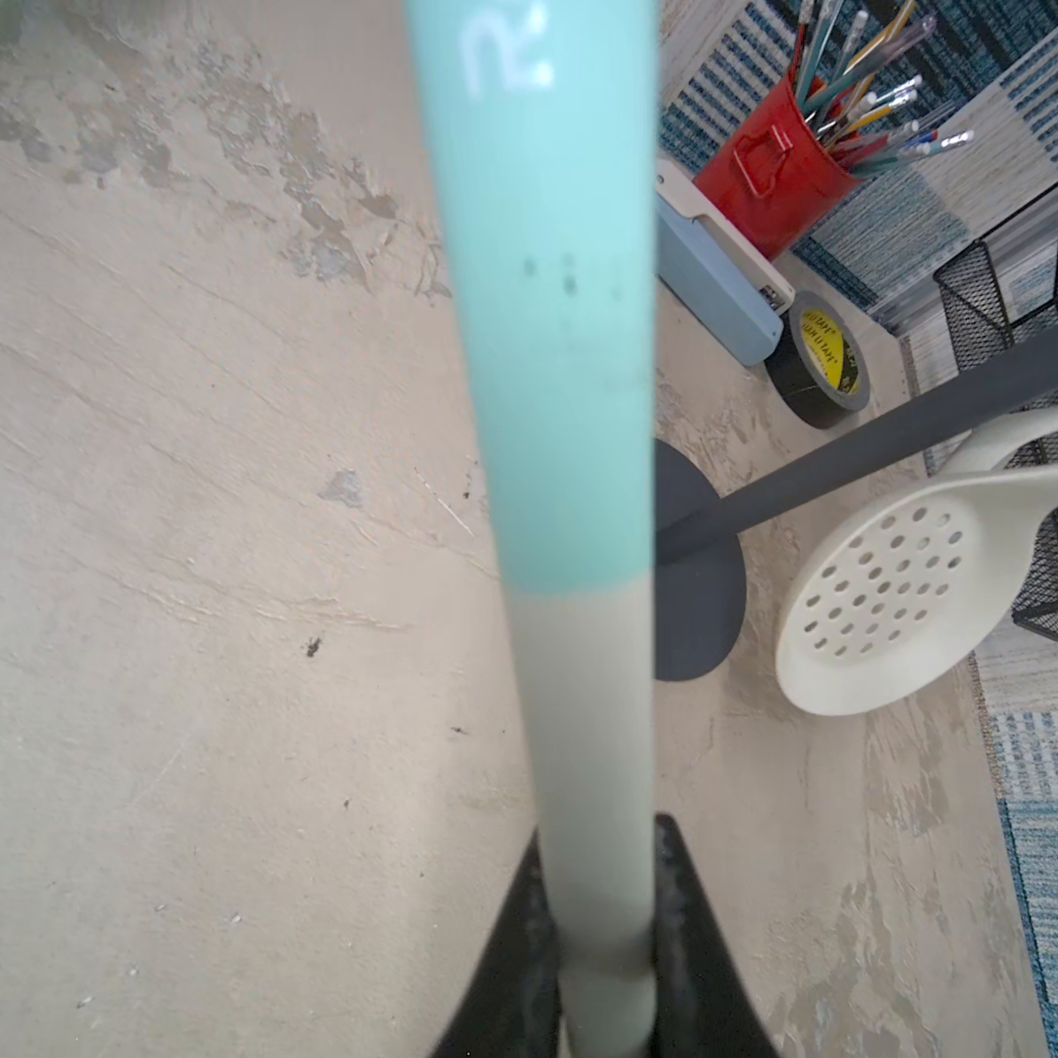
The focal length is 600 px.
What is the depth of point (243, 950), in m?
0.19
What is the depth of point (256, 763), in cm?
20.9
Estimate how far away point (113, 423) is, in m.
0.22
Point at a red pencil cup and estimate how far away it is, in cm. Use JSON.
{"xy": [769, 181], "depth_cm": 42.3}
